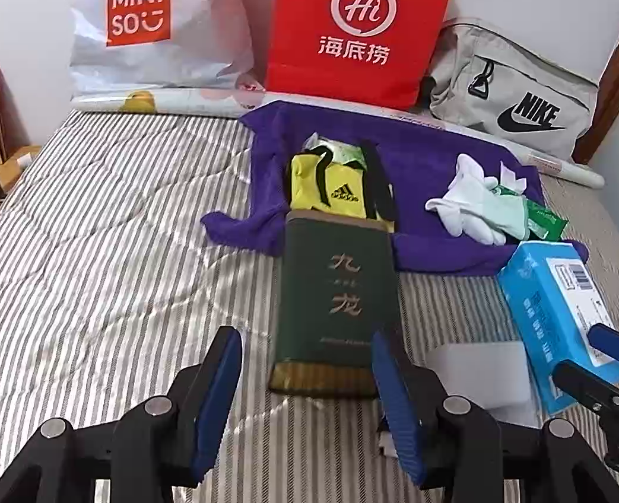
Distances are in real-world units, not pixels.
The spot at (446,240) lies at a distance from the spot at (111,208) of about 0.314 metres.
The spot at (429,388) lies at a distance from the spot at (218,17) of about 0.431 metres.
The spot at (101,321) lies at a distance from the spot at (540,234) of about 0.435 metres.
